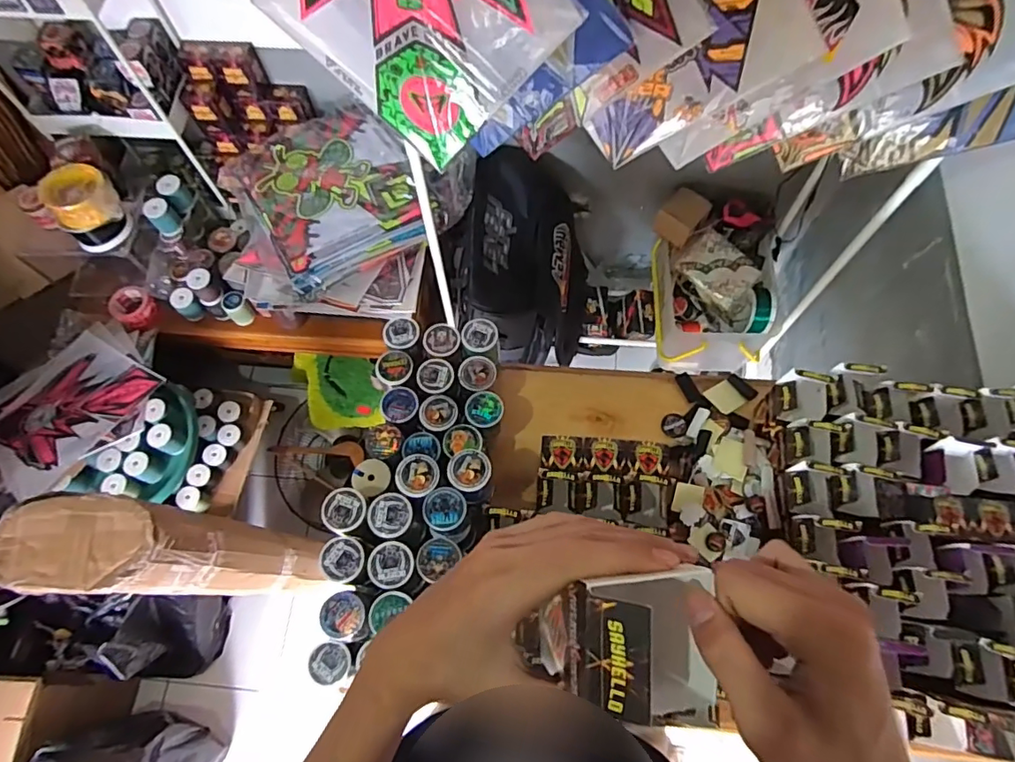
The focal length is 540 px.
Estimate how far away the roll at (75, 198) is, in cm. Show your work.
Opposite edges: (46, 210), (113, 184)
Physical span ≈ 15.7 cm
Span in pixels = √((113 - 46)² + (210 - 184)²) = 72 px
Depth = focal length · physical span / span in pixels = 540 · 15.7 / 72 = 117.8 cm
